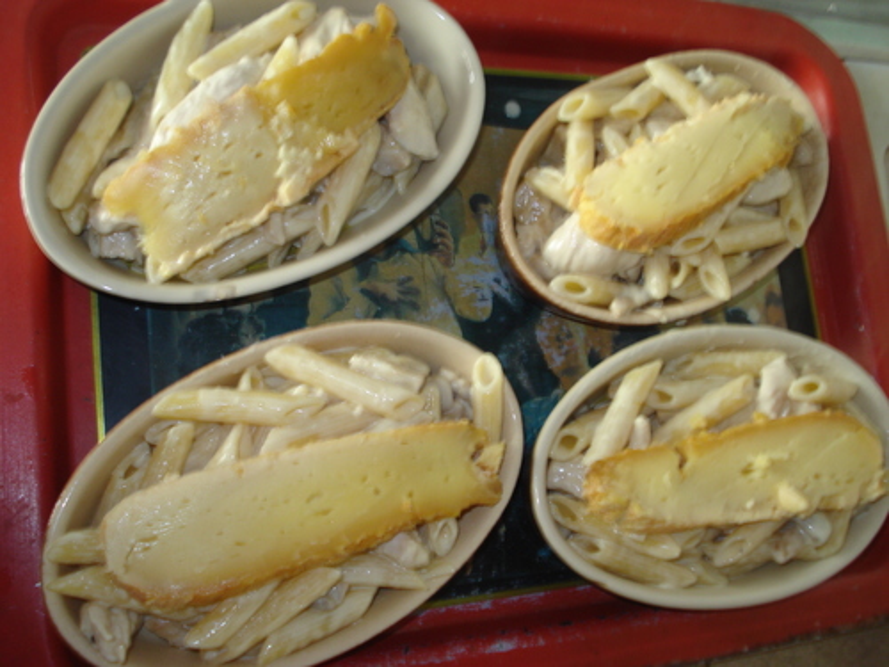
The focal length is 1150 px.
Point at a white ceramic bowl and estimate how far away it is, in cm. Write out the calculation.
Location: (635, 75)
Edge pixels: (511, 271), (809, 107)
Size in the image = sqrt((809 - 511)^2 + (271 - 107)^2) = 340 px
Physical size ≈ 12.5 cm
Distance = focal length * physical size / size in the image = 1150 * 12.5 / 340 = 42.3 cm
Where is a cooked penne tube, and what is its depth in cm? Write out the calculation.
Location: (237, 406)
Edge pixels: (155, 406), (320, 406)
Size in the image = 320 - 155 = 165 px
Physical size ≈ 5.3 cm
Distance = focal length * physical size / size in the image = 1150 * 5.3 / 165 = 36.9 cm
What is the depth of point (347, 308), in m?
0.43
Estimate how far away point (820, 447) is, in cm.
38.7
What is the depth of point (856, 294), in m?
0.47
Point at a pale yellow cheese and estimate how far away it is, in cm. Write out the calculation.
Location: (292, 511)
Edge pixels: (107, 561), (498, 447)
Size in the image = sqrt((498 - 107)^2 + (561 - 447)^2) = 407 px
Physical size ≈ 12.6 cm
Distance = focal length * physical size / size in the image = 1150 * 12.6 / 407 = 35.6 cm
